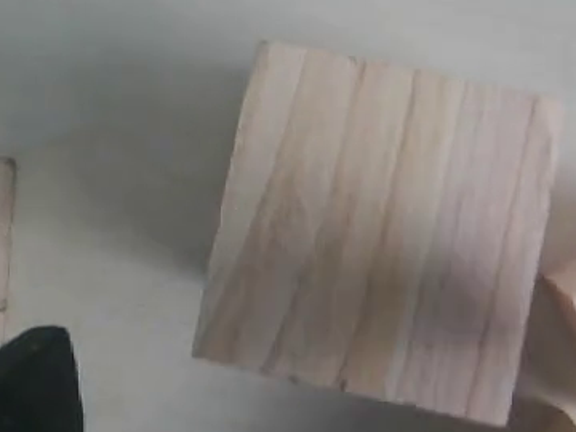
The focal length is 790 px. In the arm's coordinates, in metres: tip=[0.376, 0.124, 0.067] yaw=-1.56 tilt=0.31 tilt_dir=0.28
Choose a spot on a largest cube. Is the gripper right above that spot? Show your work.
Largest cube: at (378, 242)
Spot straight below the gripper: (366, 336)
Offset right in the picture ≈ 0.002 m
Offset up in the picture ≈ 0.017 m
Picture right, in the arm's axes = (cos(yaw), sin(yaw)) = (cos(-1.56), sin(-1.56)) = (0.011, -1.000)
Picture up, in the arm's axes = (-sin(yaw), cos(yaw)) = (1.000, 0.011)
Move = offset right × picture right + offset up × picture up = 0.002 × (0.011, -1.000) + 0.017 × (1.000, 0.011) = (0.017, -0.002) m
Goal = tip + move = (0.376, 0.124) + (0.017, -0.002) = (0.393, 0.122) m
Distance to move = √(0.017² + (-0.002)²) = 0.017 m
Lined up (within 0.02 m)? 0.017 < 0.02, so yes
